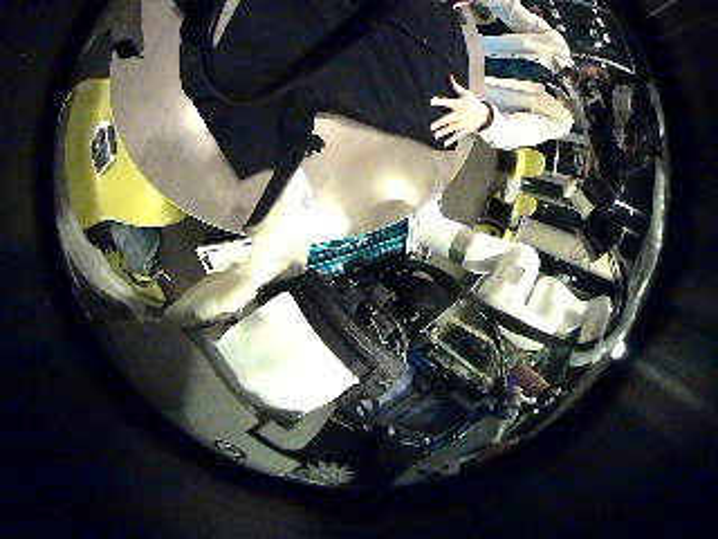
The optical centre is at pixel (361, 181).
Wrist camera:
Next, the distance between pixel [420, 234] and pixel [342, 234]. Measure in millimetres. No need to be exact. Answer in a sentence. That's roughly 257 mm.
Next, the distance between pixel [488, 185] and pixel [357, 250]. Measure in millimetres. No need to be exact. Answer in a sentence. That's roughly 2791 mm.
Next, the distance between pixel [335, 227] and pixel [375, 245]. Measure in millimetres. No need to be exact. Answer in a sentence. That's roughly 179 mm.
What distance separates pixel [481, 263] from the camera in millimetres? No need to be exact. Answer in a sentence. The depth is 290 mm.
Do you think pixel [342, 234] or pixel [375, 245] is closer to the camera? Tell me briefly. pixel [342, 234]
pixel [420, 234] vs pixel [357, 250], which is further away
Answer in a sentence. Pixel [420, 234], it's more distant.
camera to pixel [488, 185] distance pls
Measure in millimetres. No need to be exact. Answer in a sentence. The depth is 2303 mm.
